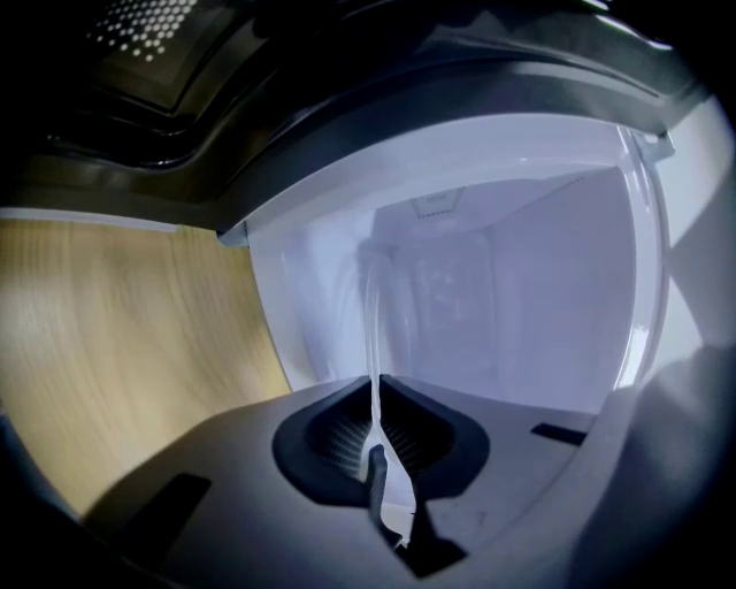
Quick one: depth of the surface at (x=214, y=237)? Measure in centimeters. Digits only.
8.2
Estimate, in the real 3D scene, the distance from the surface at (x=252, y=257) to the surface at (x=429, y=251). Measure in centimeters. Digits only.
28.1
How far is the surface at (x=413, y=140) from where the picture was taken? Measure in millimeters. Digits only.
46
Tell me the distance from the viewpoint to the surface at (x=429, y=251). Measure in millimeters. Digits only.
303
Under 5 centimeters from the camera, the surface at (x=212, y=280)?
no
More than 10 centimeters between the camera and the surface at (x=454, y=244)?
yes
